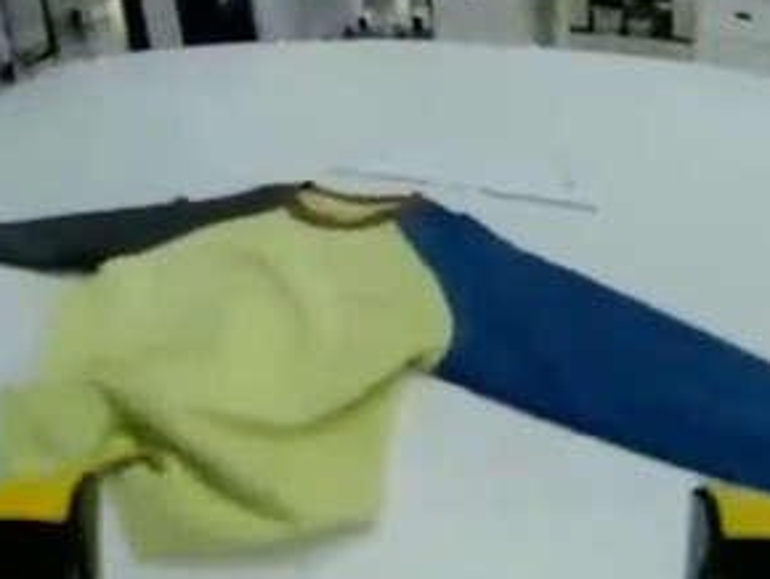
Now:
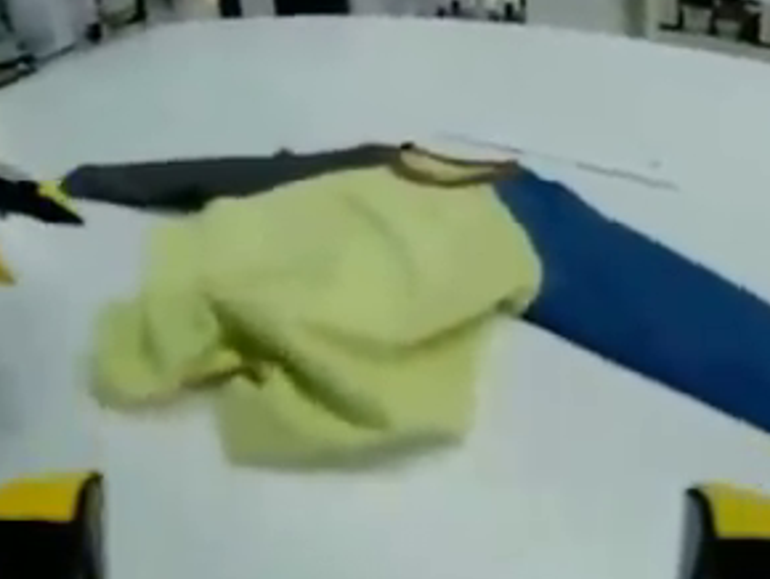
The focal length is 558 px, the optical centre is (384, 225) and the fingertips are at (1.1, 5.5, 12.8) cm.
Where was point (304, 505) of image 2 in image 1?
out of view
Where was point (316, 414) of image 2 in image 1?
[218, 505]
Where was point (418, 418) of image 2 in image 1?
[322, 508]
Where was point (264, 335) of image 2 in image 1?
[156, 425]
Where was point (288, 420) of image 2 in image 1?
[189, 515]
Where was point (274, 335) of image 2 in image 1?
[166, 425]
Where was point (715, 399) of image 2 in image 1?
[649, 446]
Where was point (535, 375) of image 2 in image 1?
[452, 438]
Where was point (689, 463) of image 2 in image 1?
[632, 516]
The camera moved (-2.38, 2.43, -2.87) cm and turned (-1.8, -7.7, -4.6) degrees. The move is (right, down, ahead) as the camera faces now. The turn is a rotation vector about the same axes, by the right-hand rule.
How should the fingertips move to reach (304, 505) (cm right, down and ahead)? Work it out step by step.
In image 1: out of view, so can't triangulate
Depth by eye ≈ 25.8 cm
Right of the camera ≈ -4.1 cm
Down from the camera ≈ 14.4 cm
From the fingertips = (right, down, depth) − fingertips = (-4.1, 14.4, 25.8) − (1.1, 5.5, 12.8) = (-5.2, 8.9, 13.0) cm
Would the fingertips close on that exact spot? no
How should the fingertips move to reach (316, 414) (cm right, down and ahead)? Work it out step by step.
In image 1: (218, 505)
Lens distortion: too large to triangulate
Depth by eye ≈ 29.1 cm
Right of the camera ≈ -3.7 cm
Down from the camera ≈ 10.4 cm
From the fingertips = (right, down, depth) − fingertips = (-3.7, 10.4, 29.1) − (1.1, 5.5, 12.8) = (-4.8, 4.9, 16.3) cm
Would the fingertips close on that exact spot? no
